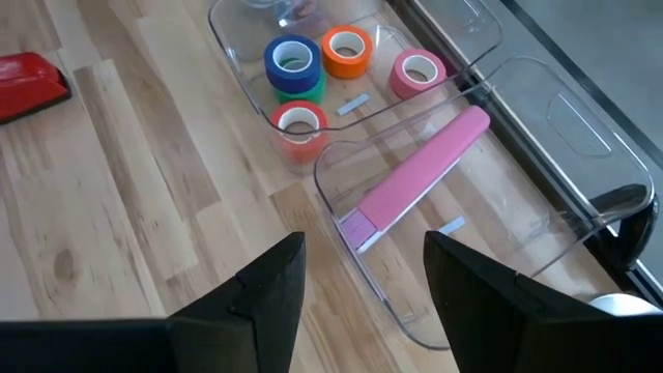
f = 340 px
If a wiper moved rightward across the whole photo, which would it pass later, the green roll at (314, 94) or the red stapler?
the green roll

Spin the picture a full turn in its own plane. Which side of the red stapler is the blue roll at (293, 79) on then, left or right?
right

